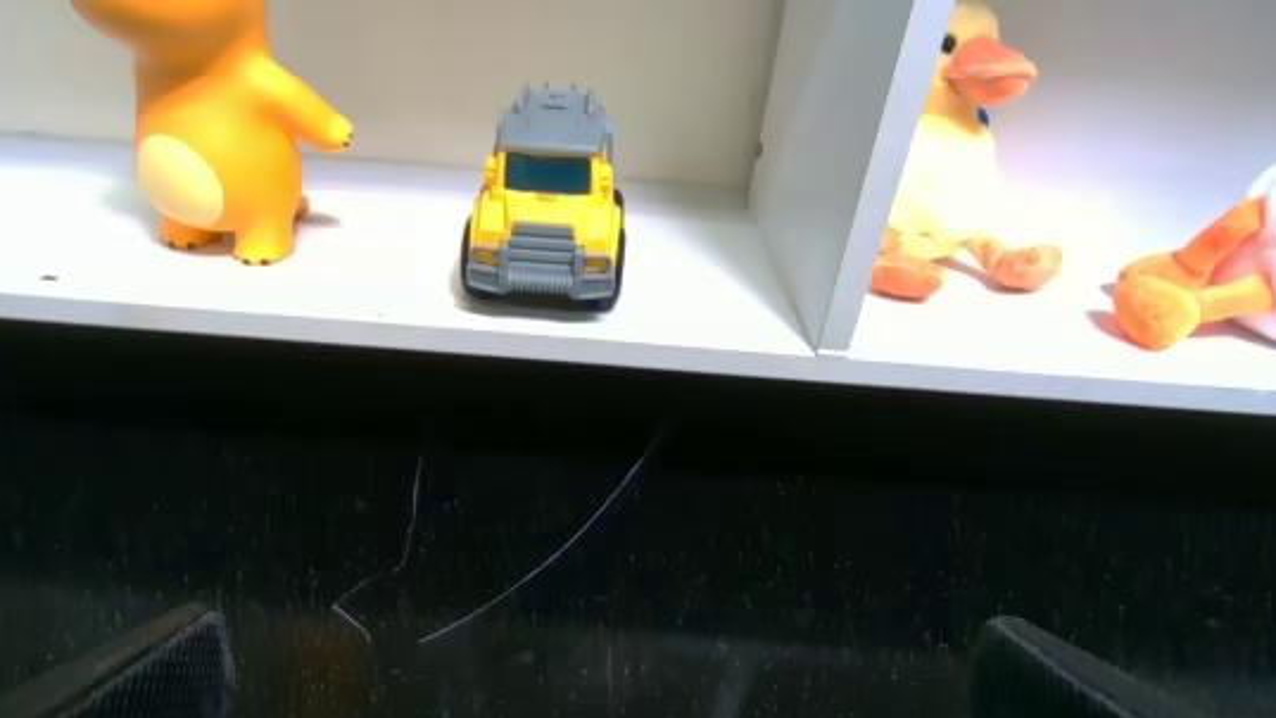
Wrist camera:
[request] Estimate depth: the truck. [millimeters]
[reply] It's about 284 millimeters away.
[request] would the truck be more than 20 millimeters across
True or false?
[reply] true
